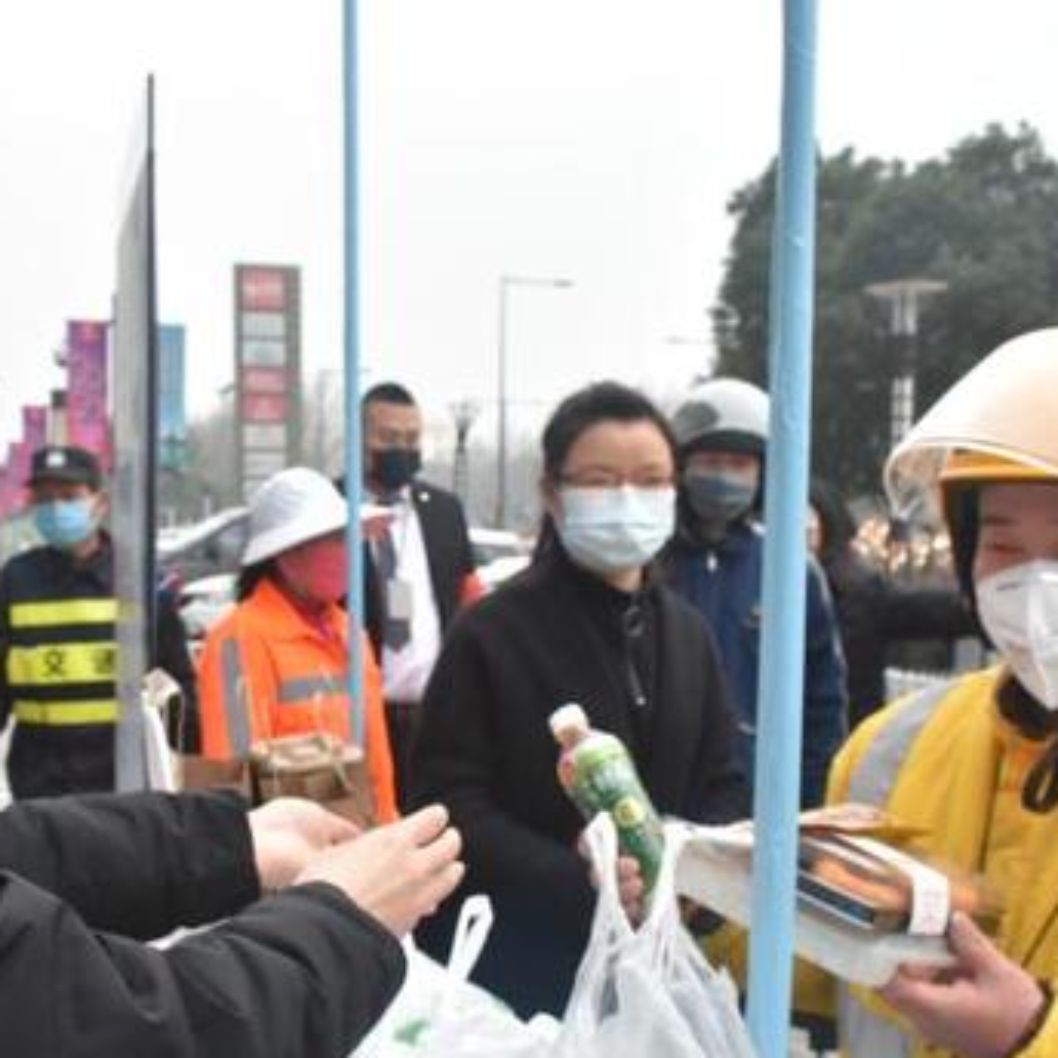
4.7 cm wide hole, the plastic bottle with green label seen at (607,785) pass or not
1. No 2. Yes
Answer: 1
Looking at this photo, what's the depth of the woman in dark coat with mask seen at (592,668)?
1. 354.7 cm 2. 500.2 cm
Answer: 1
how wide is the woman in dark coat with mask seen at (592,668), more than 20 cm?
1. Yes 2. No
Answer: 1
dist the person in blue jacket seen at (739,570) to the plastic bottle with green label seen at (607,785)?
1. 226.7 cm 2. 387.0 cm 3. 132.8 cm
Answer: 1
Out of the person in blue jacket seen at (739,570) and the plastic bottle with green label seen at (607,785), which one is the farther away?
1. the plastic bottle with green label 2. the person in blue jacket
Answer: 2
